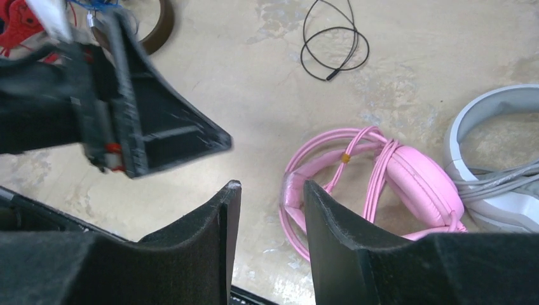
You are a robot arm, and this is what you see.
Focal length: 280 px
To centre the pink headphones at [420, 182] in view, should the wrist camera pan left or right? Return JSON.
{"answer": "right"}
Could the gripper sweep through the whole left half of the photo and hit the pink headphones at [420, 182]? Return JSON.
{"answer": "no"}
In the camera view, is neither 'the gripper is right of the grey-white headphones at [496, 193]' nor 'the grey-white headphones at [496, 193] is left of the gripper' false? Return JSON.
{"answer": "no"}
